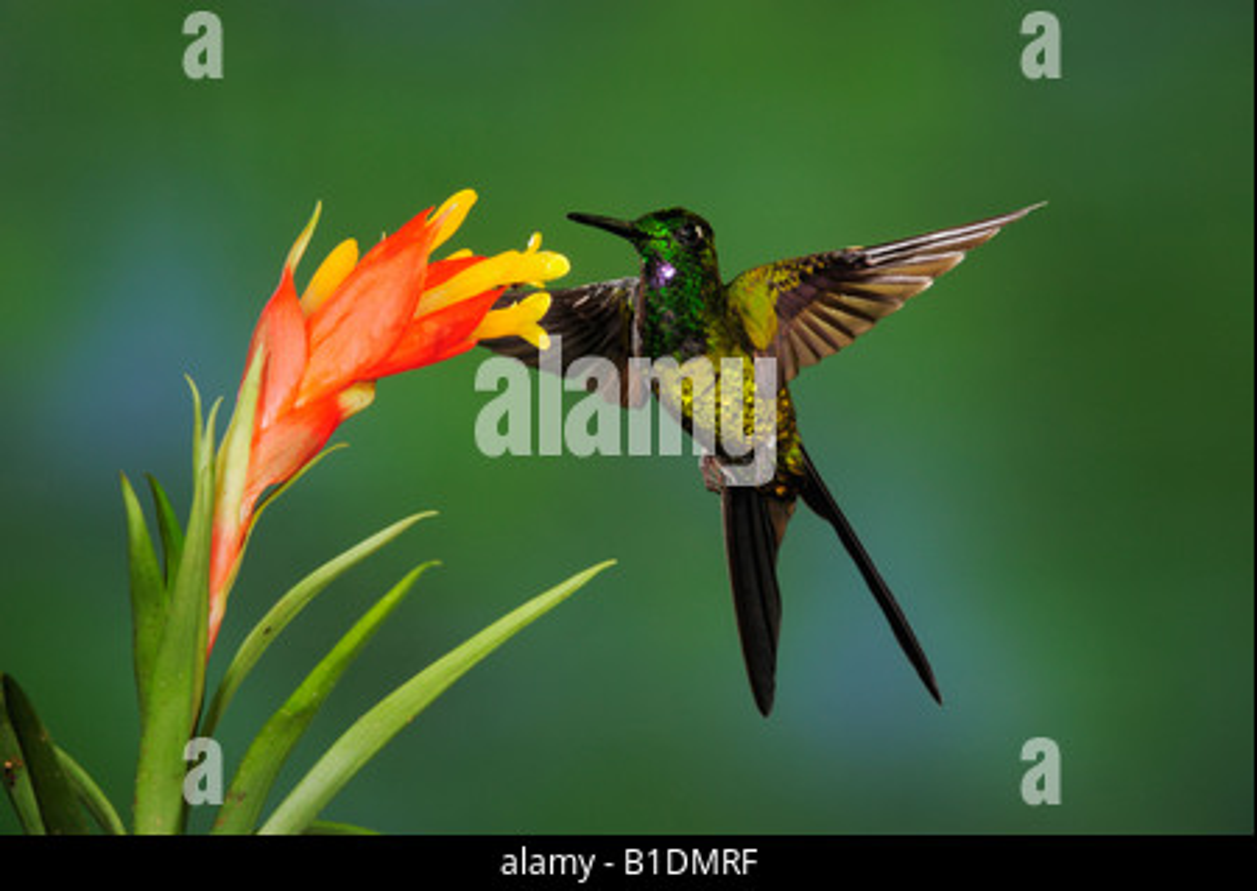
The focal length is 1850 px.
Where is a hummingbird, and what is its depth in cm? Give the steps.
Position in the image: (744, 333)
Opposite edges: (688, 210), (939, 702)
Apparent span = sqrt((939 - 688)^2 + (702 - 210)^2) = 552 px
Physical span ≈ 13.7 cm
Distance = focal length * physical span / apparent span = 1850 * 13.7 / 552 = 45.9 cm
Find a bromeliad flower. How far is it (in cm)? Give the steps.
Position in the image: (356, 353)
Opposite edges: (210, 554), (534, 236)
Apparent span = sqrt((534 - 210)^2 + (554 - 236)^2) = 454 px
Physical span ≈ 9.5 cm
Distance = focal length * physical span / apparent span = 1850 * 9.5 / 454 = 38.7 cm
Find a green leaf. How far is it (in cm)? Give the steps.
Position in the image: (180, 660)
Opposite edges: (152, 833), (213, 409)
Apparent span = sqrt((213 - 152)^2 + (833 - 409)^2) = 428 px
Physical span ≈ 8.6 cm
Distance = focal length * physical span / apparent span = 1850 * 8.6 / 428 = 37.2 cm
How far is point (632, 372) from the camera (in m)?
0.467
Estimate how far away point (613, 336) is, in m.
0.472
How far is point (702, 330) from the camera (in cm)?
45.3
